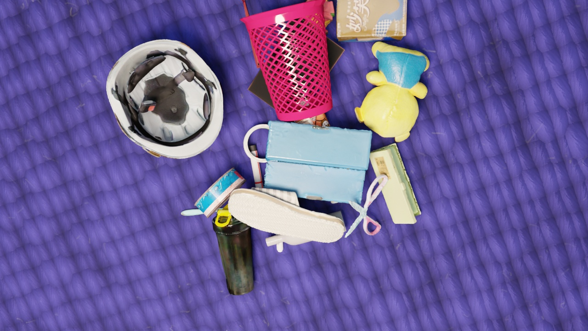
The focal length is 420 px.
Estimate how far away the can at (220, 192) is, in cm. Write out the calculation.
Opposite edges: (200, 210), (239, 173)
Real size ≈ 12.9 cm
Apparent size = √((239 − 200)² + (210 − 173)²) = 54 px
Distance = focal length × real size / apparent size = 420 × 12.9 / 54 = 100.3 cm
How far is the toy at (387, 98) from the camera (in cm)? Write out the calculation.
Opposite edges: (405, 48), (381, 136)
Real size ≈ 20.9 cm
Apparent size = √((405 − 381)² + (136 − 48)²) = 91 px
Distance = focal length × real size / apparent size = 420 × 20.9 / 91 = 96.5 cm
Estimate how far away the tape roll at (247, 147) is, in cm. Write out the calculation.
Opposite edges: (261, 124), (258, 162)
Real size ≈ 9.5 cm
Apparent size = √((261 − 258)² + (162 − 124)²) = 38 px
Distance = focal length × real size / apparent size = 420 × 9.5 / 38 = 105.0 cm
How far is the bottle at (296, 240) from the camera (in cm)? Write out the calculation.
Opposite edges: (267, 245), (342, 217)
Real size ≈ 19.8 cm
Apparent size = √((342 − 267)² + (245 − 217)²) = 80 px
Distance = focal length × real size / apparent size = 420 × 19.8 / 80 = 104.0 cm
